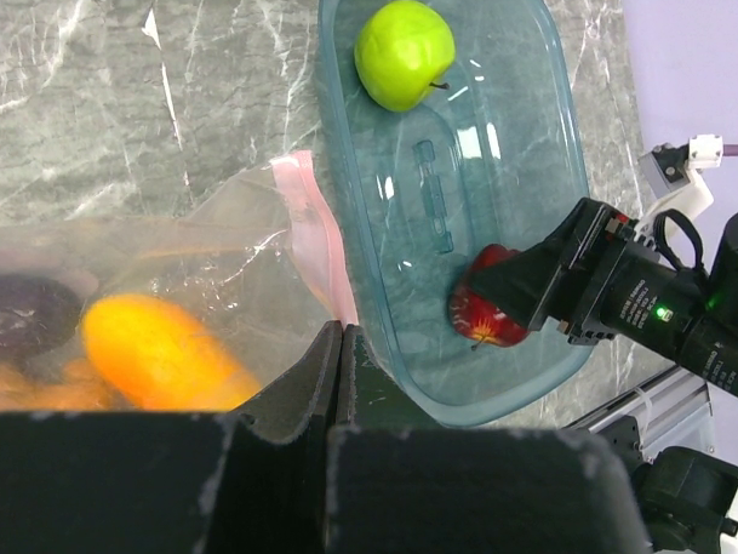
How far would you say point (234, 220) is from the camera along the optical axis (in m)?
0.35

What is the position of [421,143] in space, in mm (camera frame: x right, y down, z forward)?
(48, -124, 441)

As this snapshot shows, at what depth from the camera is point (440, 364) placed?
0.44 meters

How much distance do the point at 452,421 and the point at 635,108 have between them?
0.50 metres

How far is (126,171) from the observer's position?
0.31 meters

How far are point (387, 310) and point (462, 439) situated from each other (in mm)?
377

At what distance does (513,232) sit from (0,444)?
50.4 cm

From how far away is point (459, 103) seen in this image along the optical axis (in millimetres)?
469

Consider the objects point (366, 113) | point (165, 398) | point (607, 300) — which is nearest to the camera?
point (165, 398)

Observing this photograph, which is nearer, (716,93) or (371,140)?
(371,140)

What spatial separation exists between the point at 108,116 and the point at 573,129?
49.0cm

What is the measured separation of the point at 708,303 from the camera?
27.5 cm

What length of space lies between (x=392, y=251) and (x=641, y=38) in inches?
20.64

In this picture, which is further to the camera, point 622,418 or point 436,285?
point 622,418

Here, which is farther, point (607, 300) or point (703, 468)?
point (703, 468)

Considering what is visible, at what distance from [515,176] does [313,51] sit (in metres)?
0.25

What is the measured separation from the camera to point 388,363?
0.41 meters

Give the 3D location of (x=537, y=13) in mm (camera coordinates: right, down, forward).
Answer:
(192, -299, 537)

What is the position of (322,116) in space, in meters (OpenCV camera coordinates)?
(-0.038, -0.132, 0.391)

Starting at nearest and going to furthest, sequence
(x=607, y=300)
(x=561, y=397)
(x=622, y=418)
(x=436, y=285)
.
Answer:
(x=607, y=300)
(x=436, y=285)
(x=561, y=397)
(x=622, y=418)

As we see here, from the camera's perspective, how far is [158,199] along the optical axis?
1.060 ft

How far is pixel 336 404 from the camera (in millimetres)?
87

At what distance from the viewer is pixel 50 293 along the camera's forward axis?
0.28 m
